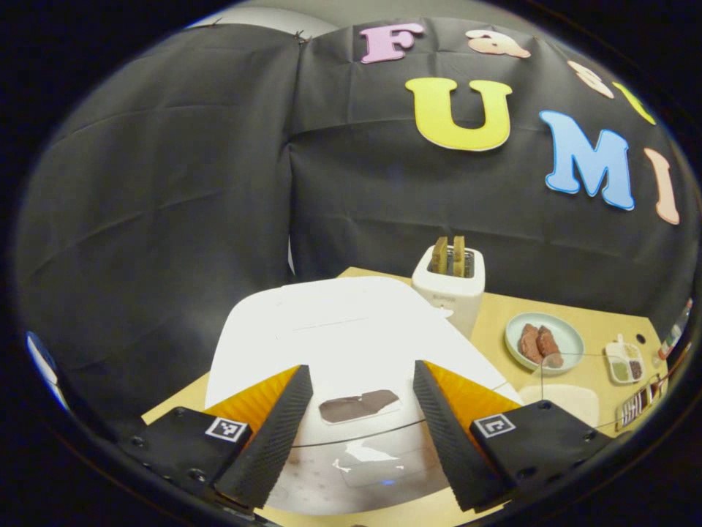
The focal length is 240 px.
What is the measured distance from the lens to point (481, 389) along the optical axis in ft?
0.306

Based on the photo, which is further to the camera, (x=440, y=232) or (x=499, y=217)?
(x=440, y=232)

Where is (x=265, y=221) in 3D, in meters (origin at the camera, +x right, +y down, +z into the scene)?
(-0.322, -0.180, 0.826)

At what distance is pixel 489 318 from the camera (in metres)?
0.534

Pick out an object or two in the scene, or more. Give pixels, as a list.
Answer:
- white cooker (342, 344)

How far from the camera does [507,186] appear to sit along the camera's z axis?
544 mm

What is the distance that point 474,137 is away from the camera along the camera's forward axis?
531 millimetres

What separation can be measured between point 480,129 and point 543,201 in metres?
0.310

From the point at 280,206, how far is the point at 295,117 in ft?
1.442

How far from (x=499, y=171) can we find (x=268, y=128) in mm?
832

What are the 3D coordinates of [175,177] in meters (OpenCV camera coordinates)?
(-0.541, -0.301, 0.519)

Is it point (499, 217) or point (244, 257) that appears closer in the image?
point (499, 217)

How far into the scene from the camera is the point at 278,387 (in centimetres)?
11.3

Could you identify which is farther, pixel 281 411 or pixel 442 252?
pixel 442 252

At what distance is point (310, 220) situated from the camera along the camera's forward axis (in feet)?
3.072

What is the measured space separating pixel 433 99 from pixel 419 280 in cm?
65.3

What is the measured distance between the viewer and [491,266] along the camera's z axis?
26.13 inches

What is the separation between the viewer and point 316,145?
0.783 meters
